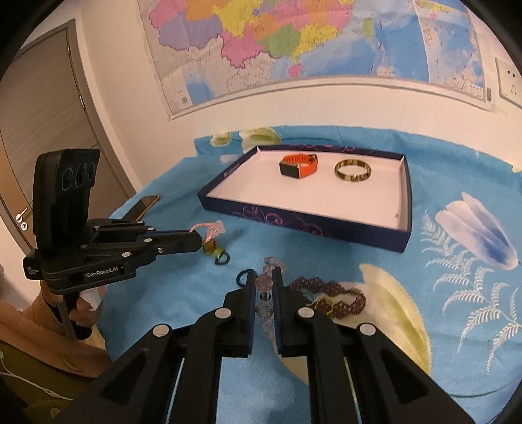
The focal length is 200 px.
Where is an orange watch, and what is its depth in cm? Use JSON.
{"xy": [289, 168], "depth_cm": 31.8}
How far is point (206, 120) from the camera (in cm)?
55.2
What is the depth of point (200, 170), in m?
0.471
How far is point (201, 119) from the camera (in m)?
0.559
